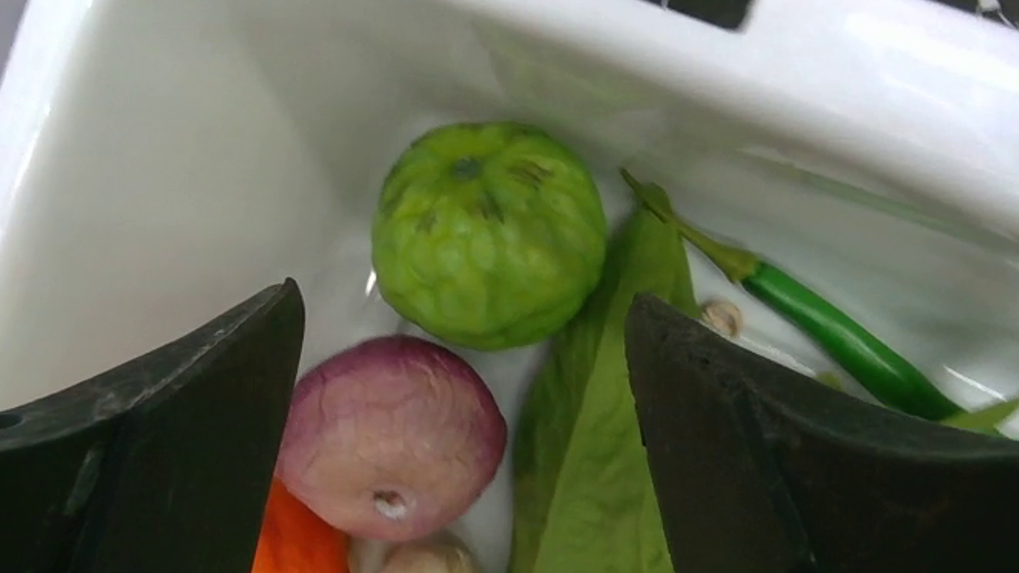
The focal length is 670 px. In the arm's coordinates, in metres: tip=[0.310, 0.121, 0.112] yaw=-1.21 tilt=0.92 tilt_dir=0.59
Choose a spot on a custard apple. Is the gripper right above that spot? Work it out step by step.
Custard apple: pixel (491, 234)
Where the gripper would land: (498, 295)
Error right in the image ~ -0.002 m
Error up in the image ~ 0.017 m
Image right, in the arm's axes = (cos(yaw), sin(yaw)) = (cos(-1.21), sin(-1.21)) = (0.353, -0.936)
Image up, in the arm's axes = (-sin(yaw), cos(yaw)) = (0.936, 0.353)
Move = error right * image right + error up * image up = -0.002 * (0.353, -0.936) + 0.017 * (0.936, 0.353) = (0.015, 0.008) m
New position = tip + move = (0.310, 0.121) + (0.015, 0.008) = (0.325, 0.129) m
Distance to move = sqrt(0.015**2 + 0.008**2) = 0.017 m
Lined up (within 0.02 m)? 0.017 < 0.02, so yes
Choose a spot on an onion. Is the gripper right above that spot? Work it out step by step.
Onion: pixel (390, 435)
Where the gripper would land: (498, 295)
Error right in the image ~ -0.035 m
Error up in the image ~ -0.042 m
Image right, in the arm's axes = (cos(yaw), sin(yaw)) = (cos(-1.21), sin(-1.21)) = (0.353, -0.936)
Image up, in the arm's axes = (-sin(yaw), cos(yaw)) = (0.936, 0.353)
Move = error right * image right + error up * image up = -0.035 * (0.353, -0.936) + (-0.042) * (0.936, 0.353) = (-0.052, 0.018) m
New position = tip + move = (0.310, 0.121) + (-0.052, 0.018) = (0.258, 0.139) m
Distance to move = sqrt((-0.052)**2 + 0.018**2) = 0.055 m
Lined up (within 0.02 m)? 0.055 >= 0.02, so no
